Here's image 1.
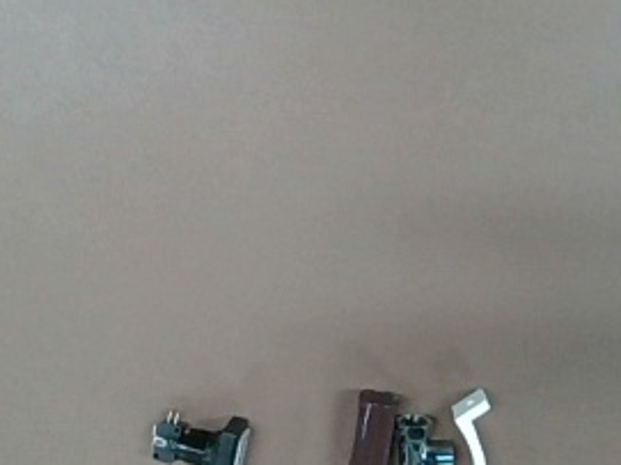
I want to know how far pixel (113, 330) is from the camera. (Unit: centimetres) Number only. 62.0
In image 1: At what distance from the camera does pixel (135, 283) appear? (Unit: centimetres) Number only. 61.5
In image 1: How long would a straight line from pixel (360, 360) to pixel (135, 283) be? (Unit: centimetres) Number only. 16.6
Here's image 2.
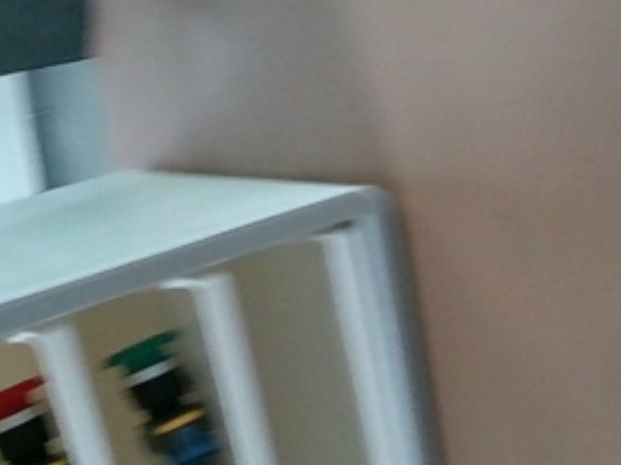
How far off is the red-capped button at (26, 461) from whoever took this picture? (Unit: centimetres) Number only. 39.8
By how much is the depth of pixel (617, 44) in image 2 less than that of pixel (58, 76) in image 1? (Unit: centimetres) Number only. 32.2
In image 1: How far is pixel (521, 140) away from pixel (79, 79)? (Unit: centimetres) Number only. 30.1
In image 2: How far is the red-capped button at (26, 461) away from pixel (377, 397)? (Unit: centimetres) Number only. 16.2
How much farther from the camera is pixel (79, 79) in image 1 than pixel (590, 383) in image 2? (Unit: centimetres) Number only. 27.1
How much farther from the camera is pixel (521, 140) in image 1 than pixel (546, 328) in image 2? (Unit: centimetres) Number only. 26.9
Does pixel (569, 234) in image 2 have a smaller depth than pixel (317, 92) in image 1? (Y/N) Y
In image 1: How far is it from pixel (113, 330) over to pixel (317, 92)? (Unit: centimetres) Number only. 21.7
